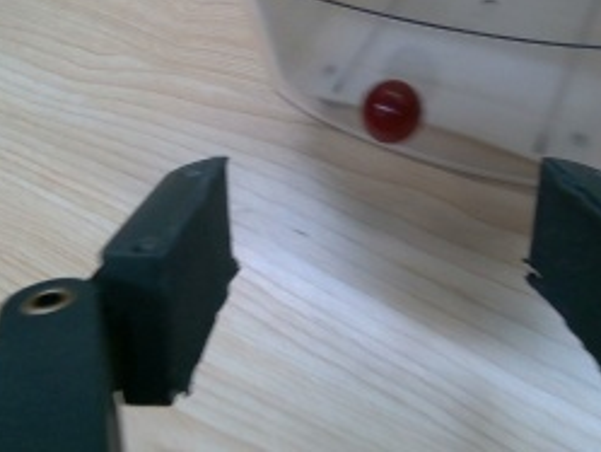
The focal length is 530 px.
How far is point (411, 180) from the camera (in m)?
0.19
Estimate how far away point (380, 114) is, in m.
0.18
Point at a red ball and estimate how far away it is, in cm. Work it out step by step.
Pixel: (392, 107)
Edges: (392, 80), (392, 141)
Size in the image = 141 − 80 = 61 px
Actual size ≈ 2.1 cm
Depth = focal length × actual size ÷ size in the image = 530 × 2.1 ÷ 61 = 18.2 cm
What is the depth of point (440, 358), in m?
0.16
